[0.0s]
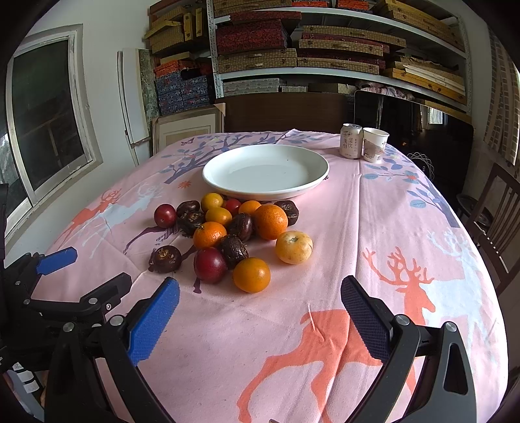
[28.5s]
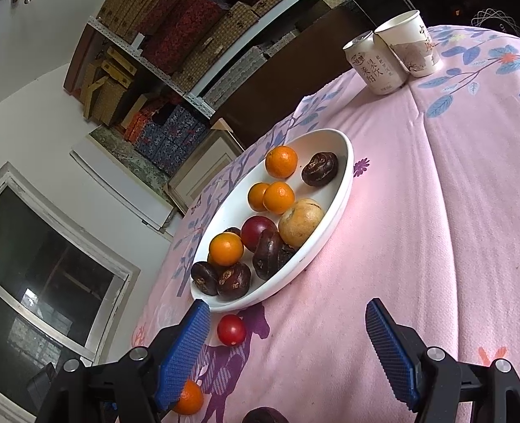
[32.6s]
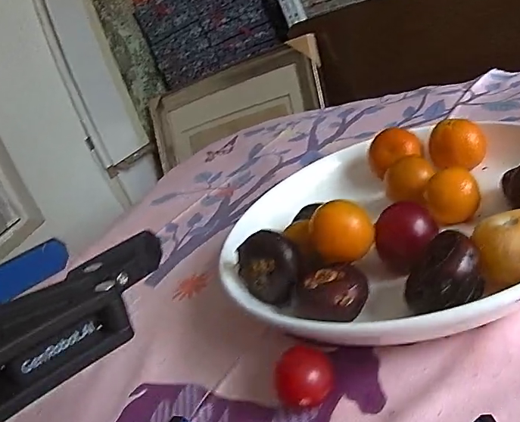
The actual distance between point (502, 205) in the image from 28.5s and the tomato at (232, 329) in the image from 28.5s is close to 23.2 cm.
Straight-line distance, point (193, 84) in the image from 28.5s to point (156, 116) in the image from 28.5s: 47.0 cm.
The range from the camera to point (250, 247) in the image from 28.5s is 26.2 cm.
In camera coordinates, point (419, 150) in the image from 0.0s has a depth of 93.8 cm.
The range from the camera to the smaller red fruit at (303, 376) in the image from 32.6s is 19.6 cm.
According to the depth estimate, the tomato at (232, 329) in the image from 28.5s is 21.2 cm from the camera.
